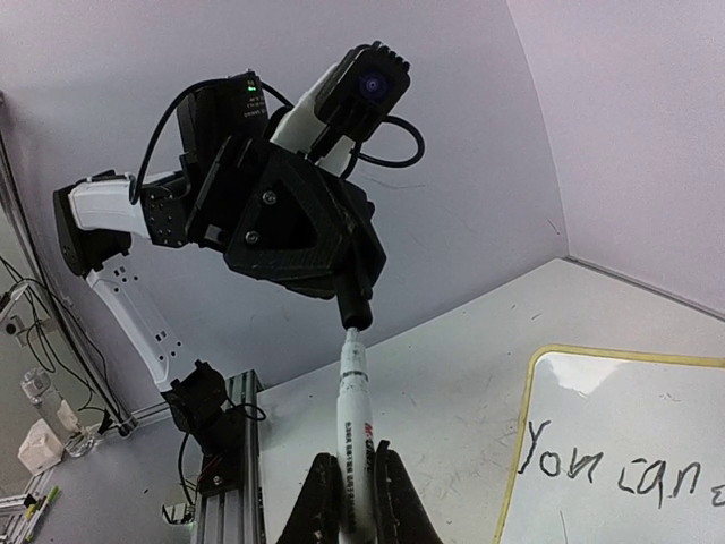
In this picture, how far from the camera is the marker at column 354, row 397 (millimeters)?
approximately 106 millimeters
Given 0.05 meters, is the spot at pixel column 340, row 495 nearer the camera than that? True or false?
false
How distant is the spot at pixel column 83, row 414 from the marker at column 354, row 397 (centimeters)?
approximately 88.2 centimeters
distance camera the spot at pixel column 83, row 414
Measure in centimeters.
approximately 68.9 centimeters
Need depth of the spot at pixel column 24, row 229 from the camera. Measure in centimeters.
approximately 54.6 centimeters
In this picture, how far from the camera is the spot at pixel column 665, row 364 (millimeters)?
approximately 192 millimeters
